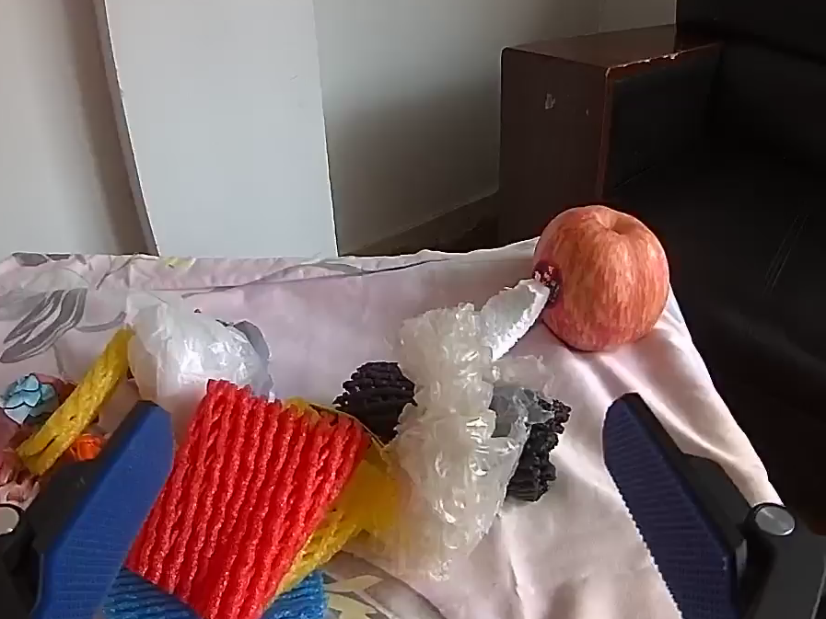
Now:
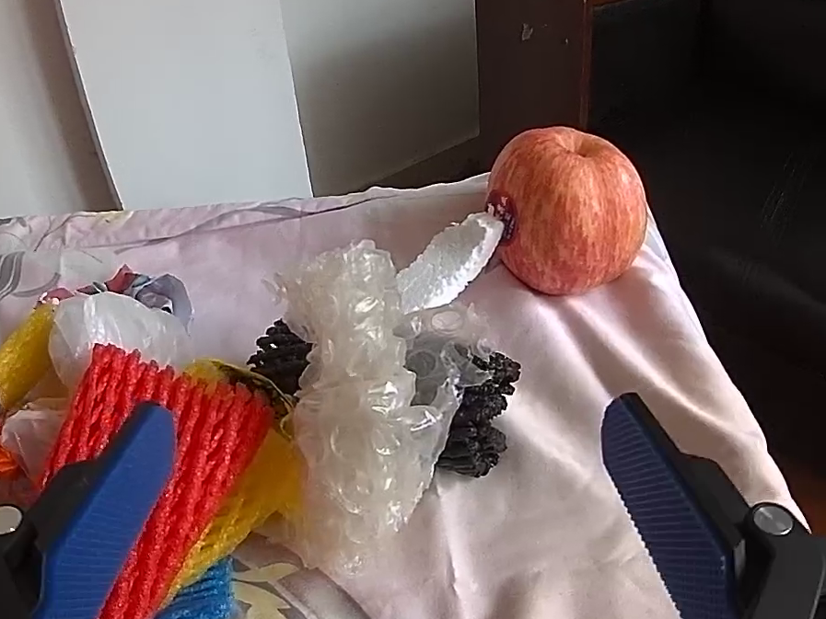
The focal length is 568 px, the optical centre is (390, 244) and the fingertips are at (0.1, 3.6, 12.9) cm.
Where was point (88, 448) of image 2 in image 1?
[205, 467]
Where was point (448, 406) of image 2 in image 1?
[521, 438]
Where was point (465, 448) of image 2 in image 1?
[529, 474]
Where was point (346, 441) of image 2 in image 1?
[448, 465]
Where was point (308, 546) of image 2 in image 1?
[403, 555]
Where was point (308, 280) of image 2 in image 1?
[423, 333]
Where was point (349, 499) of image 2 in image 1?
[448, 511]
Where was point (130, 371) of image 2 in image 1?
[242, 402]
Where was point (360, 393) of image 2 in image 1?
[459, 426]
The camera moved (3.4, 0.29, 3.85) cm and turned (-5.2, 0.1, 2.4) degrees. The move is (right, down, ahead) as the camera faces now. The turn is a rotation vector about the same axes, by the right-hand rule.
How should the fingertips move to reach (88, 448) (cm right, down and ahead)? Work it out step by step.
Same point in image 1: (205, 467)
Lens distortion: too large to triangulate
Estimated depth ≈ 15.7 cm
Right of the camera ≈ -9.8 cm
Down from the camera ≈ 6.6 cm
From the fingertips = (right, down, depth) - fingertips = (-9.8, 6.6, 15.7) - (0.1, 3.6, 12.9) = (-9.9, 3.0, 2.8) cm
If I closed now, would that point be between the fingertips? no
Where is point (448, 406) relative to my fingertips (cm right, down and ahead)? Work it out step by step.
Same point in image 1: (521, 438)
Lens distortion: too large to triangulate
Estimated depth ≈ 16.8 cm
Right of the camera ≈ 1.8 cm
Down from the camera ≈ 5.0 cm
From the fingertips = (right, down, depth) - fingertips = (1.8, 5.0, 16.8) - (0.1, 3.6, 12.9) = (1.7, 1.4, 3.9) cm
If I closed now, would that point be between the fingertips? no
